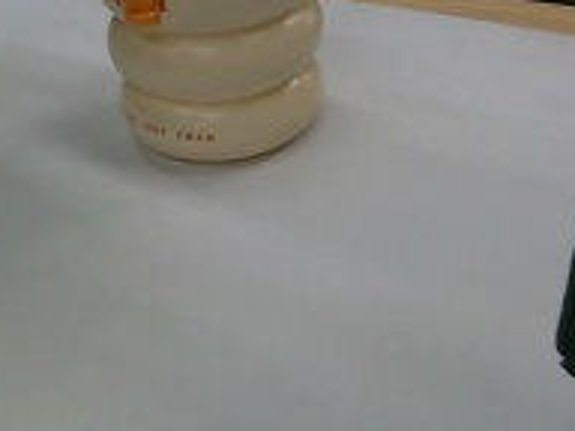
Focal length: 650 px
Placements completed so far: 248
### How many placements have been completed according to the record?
248 placements.

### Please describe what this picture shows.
The picture shows the lower part of a cream-coloured, ringed object with an orange detail on a pale surface, with a dark object partly visible at the right edge.

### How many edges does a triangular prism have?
A triangular prism has nine edges.

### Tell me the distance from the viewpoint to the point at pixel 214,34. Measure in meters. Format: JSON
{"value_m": 0.270}

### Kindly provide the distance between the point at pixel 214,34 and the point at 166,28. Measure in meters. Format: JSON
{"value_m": 0.021}

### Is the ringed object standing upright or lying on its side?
It is standing upright.

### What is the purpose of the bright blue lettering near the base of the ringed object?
The lettering is reddish-brown, not blue.

